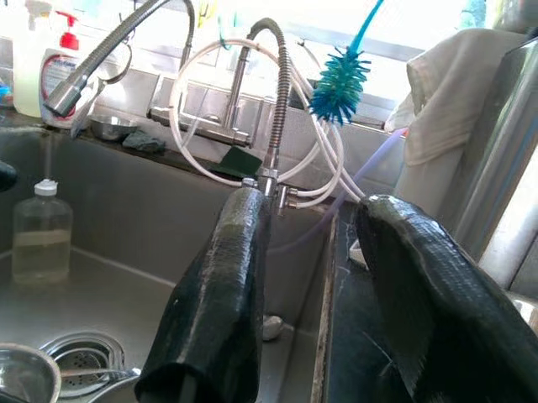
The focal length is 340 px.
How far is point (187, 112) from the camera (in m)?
0.60
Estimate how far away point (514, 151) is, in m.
0.28
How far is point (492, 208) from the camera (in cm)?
28.7
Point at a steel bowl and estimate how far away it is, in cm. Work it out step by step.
Location: (107, 128)
Endpoints: (91, 126), (135, 130)
Size in pixels = sqrt((135 - 91)**2 + (130 - 126)**2) = 44 px
Physical size ~ 7.6 cm
Distance = focal length * physical size / size in pixels = 340 * 7.6 / 44 = 58.7 cm
